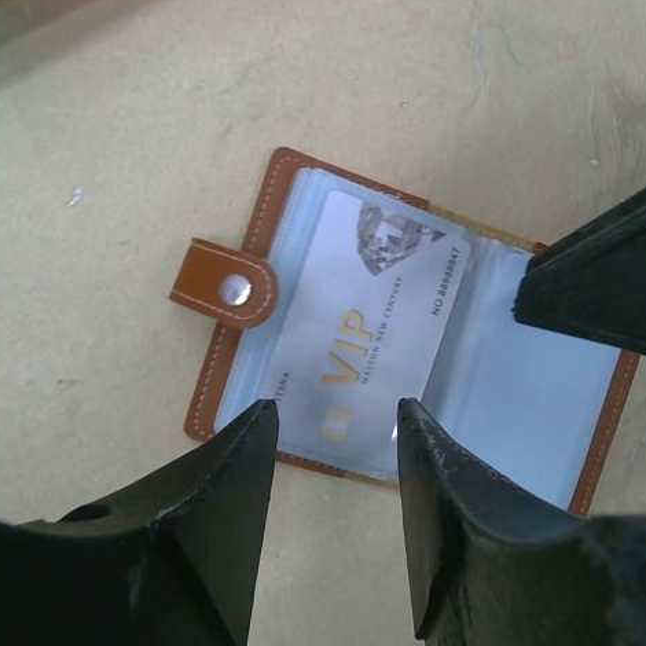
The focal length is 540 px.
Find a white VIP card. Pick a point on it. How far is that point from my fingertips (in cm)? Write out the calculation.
Where the fingertips would meet: at (336, 410), depth: about 14.8 cm
White VIP card: at (378, 285), depth: about 18.5 cm
Forward = object depth - fingertip depth = 18.5 - 14.8 = 3.7 cm
Right of the fingertips: about 1.3 cm
Down from the fingertips: about -3.7 cm
Distance = sqrt(forward^2 + right^2 + down^2) = sqrt(3.7^2 + 1.3^2 + (-3.7)^2) = 5.4 cm
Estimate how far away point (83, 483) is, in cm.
17.7
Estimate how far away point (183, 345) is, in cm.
18.2
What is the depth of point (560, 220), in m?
0.209
